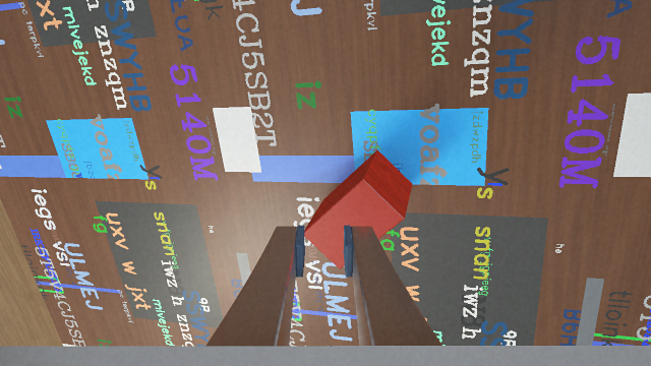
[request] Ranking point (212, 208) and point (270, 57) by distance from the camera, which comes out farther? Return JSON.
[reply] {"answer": "point (212, 208)"}
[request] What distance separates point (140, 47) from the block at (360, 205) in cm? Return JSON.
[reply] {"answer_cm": 12.1}
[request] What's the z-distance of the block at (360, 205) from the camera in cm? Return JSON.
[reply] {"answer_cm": 15.7}
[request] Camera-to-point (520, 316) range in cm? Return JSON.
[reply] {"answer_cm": 19.3}
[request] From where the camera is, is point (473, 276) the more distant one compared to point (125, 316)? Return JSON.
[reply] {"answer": false}
